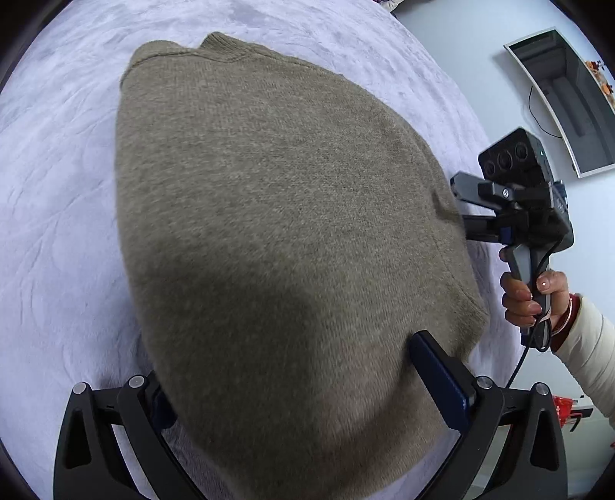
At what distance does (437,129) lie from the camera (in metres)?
0.246

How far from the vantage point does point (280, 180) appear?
9.5 centimetres

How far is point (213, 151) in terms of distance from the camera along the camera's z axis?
0.273ft

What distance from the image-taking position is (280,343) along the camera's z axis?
0.079 meters

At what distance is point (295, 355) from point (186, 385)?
0.040m

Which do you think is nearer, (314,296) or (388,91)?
(314,296)

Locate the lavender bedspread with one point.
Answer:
[58,200]

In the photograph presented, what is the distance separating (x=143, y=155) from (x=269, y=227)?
6.0 centimetres

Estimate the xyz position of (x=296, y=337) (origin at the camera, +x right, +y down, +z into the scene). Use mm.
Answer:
(-4, 27, 83)

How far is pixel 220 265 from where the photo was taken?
0.247 ft

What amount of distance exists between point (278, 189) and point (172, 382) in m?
0.083

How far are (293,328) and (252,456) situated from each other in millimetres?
54

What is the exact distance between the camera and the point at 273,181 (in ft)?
0.306

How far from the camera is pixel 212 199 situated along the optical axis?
0.079 meters

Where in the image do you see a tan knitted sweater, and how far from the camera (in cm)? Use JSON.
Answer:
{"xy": [277, 215], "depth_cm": 9.0}

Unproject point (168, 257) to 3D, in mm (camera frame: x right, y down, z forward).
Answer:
(-46, -1, 68)

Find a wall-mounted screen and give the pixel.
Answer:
[569, 100]

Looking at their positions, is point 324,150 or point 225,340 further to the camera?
point 324,150

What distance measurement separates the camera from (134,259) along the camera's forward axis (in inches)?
2.51

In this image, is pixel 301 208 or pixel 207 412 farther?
pixel 301 208
